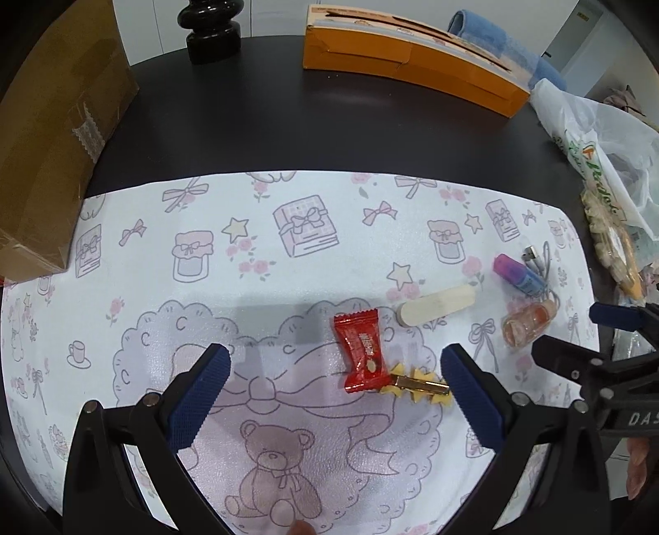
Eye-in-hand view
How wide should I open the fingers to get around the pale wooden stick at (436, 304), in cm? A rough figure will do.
Roughly 2 centimetres
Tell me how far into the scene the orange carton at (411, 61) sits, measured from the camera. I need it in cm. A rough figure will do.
Roughly 22 centimetres
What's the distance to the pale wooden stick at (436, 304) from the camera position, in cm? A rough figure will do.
Roughly 16 centimetres
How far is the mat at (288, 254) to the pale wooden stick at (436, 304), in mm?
Roughly 102 millimetres
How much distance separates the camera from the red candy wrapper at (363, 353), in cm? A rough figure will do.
Roughly 14 centimetres
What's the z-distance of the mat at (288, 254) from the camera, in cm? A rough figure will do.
Roughly 16 centimetres
